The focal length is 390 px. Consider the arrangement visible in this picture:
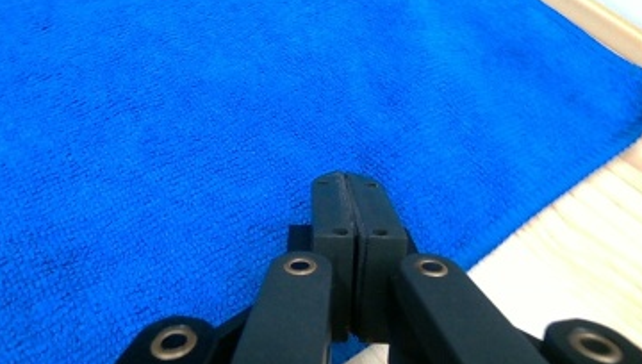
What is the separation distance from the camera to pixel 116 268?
95 mm

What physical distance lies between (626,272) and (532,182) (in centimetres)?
3.6

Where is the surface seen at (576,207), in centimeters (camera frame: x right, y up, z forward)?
(8.2, -0.8, 12.6)

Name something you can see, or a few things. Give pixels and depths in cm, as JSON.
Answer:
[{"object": "blue cloth", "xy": [156, 104], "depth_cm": 13.2}]

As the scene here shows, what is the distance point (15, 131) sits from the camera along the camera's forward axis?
0.395 feet

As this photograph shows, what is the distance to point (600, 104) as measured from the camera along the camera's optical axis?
0.140 metres

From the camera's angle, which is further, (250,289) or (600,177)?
(600,177)

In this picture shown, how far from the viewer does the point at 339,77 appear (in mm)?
145

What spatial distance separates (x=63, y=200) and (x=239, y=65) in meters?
0.077

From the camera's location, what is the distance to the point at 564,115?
0.461 feet

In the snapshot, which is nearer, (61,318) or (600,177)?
(61,318)

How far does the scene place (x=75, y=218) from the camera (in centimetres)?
10.1

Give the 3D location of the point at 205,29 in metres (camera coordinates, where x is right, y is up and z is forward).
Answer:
(-0.047, 0.063, 0.160)

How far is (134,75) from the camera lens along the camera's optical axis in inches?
5.53

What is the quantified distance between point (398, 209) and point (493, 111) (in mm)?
57

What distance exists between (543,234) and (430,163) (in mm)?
41

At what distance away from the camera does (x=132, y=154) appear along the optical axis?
0.118m

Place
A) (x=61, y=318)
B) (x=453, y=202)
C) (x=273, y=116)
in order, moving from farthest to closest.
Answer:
(x=273, y=116) → (x=453, y=202) → (x=61, y=318)
